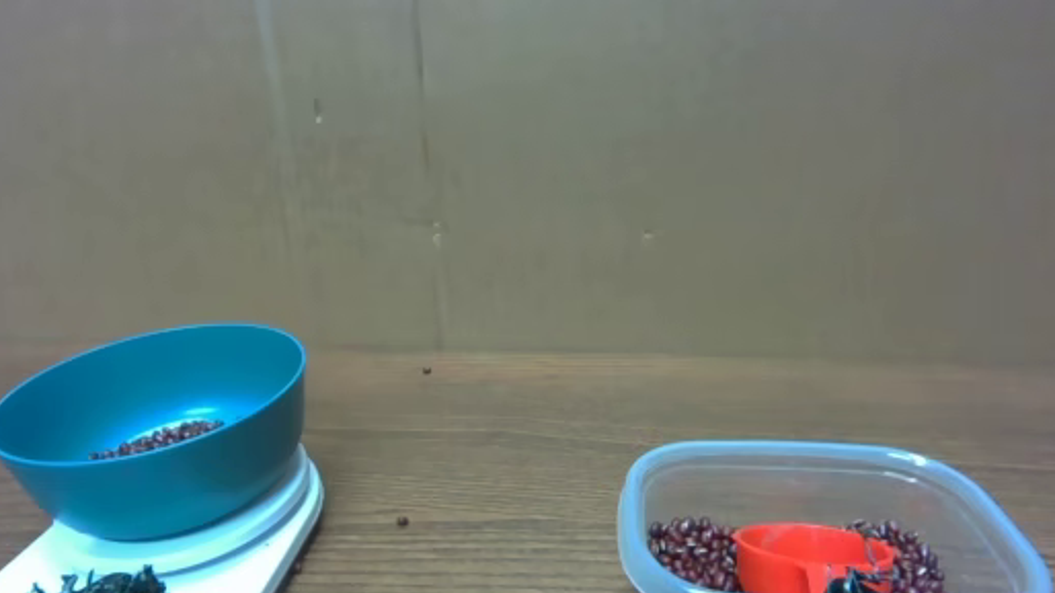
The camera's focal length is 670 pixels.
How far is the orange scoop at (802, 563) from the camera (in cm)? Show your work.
Real span: about 6.5 cm
Edges: (737, 563), (891, 563)
Apparent span = 891 - 737 = 154 px
Depth = focal length * real span / apparent span = 670 * 6.5 / 154 = 28.3 cm
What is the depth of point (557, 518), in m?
0.41
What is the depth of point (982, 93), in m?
0.49
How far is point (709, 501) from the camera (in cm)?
34.2
